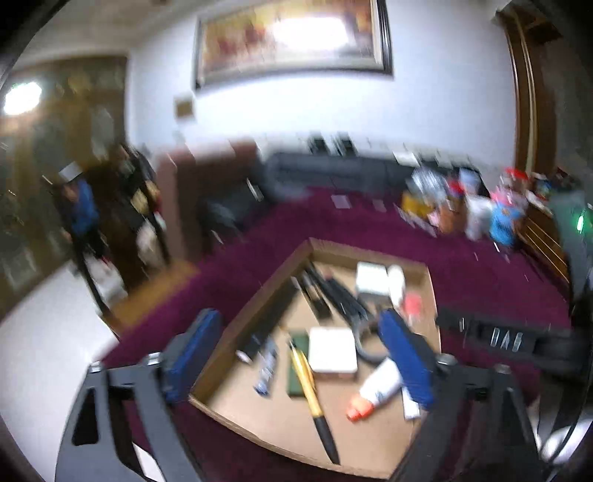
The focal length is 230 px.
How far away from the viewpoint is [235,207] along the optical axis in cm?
135.3

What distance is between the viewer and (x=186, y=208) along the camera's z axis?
1227 mm

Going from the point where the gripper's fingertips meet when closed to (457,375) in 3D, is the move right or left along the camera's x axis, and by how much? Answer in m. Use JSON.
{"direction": "right", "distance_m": 0.059}

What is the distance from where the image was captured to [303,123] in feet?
5.394

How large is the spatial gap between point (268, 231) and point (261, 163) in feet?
4.574

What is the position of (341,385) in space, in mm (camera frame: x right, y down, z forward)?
(40, 126, 182)

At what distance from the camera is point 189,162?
113.3 centimetres

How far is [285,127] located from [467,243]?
1685 mm

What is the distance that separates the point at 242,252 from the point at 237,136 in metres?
1.843

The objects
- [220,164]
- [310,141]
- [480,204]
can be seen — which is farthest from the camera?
[310,141]

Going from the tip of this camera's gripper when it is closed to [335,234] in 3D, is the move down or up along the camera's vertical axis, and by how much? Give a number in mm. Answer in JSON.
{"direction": "up", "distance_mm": 68}

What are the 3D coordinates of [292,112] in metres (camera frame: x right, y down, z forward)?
(-0.039, -1.133, 1.621)

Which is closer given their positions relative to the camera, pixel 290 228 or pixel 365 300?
pixel 365 300

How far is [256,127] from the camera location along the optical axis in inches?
69.31

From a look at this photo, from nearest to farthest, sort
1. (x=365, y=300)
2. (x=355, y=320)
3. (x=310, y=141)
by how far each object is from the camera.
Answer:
(x=355, y=320) → (x=365, y=300) → (x=310, y=141)

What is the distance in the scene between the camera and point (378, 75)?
50.29 inches

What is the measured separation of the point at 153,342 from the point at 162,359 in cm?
18.4

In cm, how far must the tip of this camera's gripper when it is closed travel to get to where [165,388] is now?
8.6

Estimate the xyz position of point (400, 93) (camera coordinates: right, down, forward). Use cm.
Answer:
(78.1, -119.1, 130.0)

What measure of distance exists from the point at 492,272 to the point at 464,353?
268 millimetres

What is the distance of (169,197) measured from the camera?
1.145 m

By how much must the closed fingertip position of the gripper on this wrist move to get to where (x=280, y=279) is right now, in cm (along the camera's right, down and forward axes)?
(-2.2, 0.4, 16.2)

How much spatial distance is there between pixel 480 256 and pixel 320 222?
40.5cm

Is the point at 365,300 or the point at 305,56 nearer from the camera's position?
the point at 365,300

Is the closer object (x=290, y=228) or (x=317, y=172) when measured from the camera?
(x=290, y=228)

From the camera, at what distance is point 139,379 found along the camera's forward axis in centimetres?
5.7

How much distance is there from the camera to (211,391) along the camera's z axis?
0.553 ft
